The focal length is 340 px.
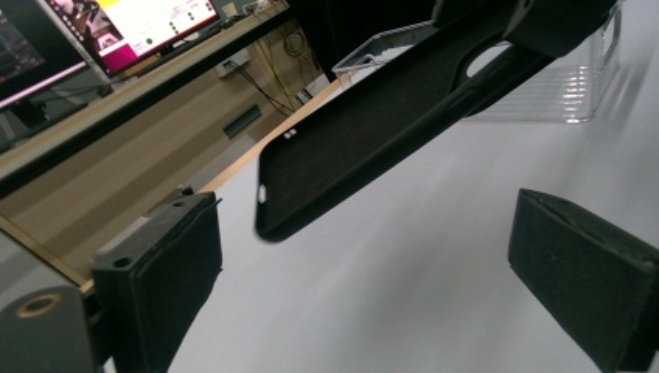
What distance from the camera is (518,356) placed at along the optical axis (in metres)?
0.155

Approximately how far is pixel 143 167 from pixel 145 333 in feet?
4.780

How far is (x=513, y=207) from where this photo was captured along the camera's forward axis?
0.731ft

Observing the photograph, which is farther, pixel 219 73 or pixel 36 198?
pixel 219 73

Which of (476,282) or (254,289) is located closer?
(476,282)

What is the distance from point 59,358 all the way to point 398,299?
18.3 cm

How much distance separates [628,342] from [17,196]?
1491 mm

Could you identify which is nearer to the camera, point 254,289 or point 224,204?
point 254,289

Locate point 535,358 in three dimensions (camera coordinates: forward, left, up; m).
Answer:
(0.152, -0.093, -0.078)

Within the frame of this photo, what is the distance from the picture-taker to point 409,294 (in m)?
0.205

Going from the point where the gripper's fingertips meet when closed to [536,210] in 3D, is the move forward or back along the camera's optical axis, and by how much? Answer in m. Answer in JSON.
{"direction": "back", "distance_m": 0.031}

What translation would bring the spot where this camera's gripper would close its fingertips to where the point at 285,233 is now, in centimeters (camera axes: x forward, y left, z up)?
(3.4, 2.9, -1.3)

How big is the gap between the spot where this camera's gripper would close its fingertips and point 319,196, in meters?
0.031

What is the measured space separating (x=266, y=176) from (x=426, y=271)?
0.116 metres

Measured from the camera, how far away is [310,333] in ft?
0.701

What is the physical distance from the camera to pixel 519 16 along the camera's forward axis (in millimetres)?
109

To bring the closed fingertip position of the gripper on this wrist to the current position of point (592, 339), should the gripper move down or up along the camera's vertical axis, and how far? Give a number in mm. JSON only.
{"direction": "down", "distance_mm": 24}

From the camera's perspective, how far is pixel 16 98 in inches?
52.98

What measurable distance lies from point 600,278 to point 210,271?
0.291 ft

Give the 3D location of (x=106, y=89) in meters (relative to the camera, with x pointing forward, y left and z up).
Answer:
(1.390, 0.930, 0.404)

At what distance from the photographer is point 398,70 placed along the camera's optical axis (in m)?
0.192

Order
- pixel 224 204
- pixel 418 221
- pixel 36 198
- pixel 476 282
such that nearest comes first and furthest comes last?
pixel 476 282
pixel 418 221
pixel 224 204
pixel 36 198

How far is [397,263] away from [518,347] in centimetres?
8.6

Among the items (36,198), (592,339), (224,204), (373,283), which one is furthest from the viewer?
(36,198)

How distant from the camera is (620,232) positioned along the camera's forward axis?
6.8cm

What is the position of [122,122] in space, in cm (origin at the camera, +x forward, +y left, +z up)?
(98.3, 61.1, 19.0)

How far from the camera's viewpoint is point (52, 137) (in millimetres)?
1116
